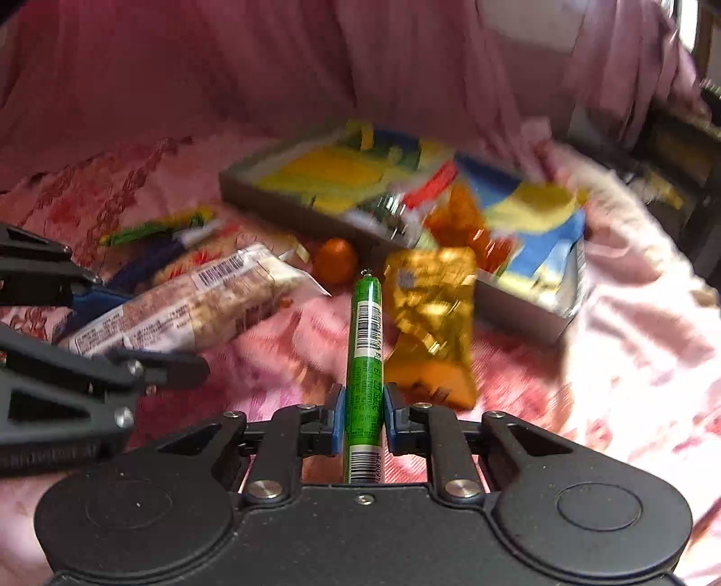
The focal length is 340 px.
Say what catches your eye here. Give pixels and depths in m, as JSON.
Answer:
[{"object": "thin green sausage stick", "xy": [366, 360], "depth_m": 0.139}, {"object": "pink bedspread", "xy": [631, 360], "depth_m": 0.233}, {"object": "gold packet", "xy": [432, 311], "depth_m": 0.217}]

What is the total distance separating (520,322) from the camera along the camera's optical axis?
229 millimetres

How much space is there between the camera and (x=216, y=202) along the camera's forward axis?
1.050ft

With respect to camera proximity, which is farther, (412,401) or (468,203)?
(468,203)

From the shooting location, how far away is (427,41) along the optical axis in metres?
0.47

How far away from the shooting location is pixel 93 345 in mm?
113

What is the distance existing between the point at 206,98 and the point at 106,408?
0.66 meters

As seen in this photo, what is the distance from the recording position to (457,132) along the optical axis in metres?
0.55

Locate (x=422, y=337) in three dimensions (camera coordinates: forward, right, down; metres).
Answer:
(0.211, 0.037, 0.016)

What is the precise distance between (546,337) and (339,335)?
0.15 meters

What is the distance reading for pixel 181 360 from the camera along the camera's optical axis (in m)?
0.13

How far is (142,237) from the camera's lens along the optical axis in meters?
0.26

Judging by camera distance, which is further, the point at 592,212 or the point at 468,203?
the point at 592,212

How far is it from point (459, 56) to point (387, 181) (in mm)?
346

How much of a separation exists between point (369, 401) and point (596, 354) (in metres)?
0.22

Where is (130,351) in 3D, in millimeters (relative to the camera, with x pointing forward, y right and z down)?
(102, -87, 15)

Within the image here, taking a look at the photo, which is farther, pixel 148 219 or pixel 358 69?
pixel 358 69

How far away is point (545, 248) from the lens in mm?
310
